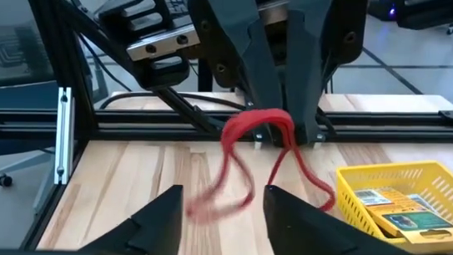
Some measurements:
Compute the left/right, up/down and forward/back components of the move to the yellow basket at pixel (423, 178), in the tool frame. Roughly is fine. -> right 31 centimeters, down 12 centimeters, forward 25 centimeters
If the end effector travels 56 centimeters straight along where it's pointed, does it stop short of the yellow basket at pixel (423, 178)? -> no
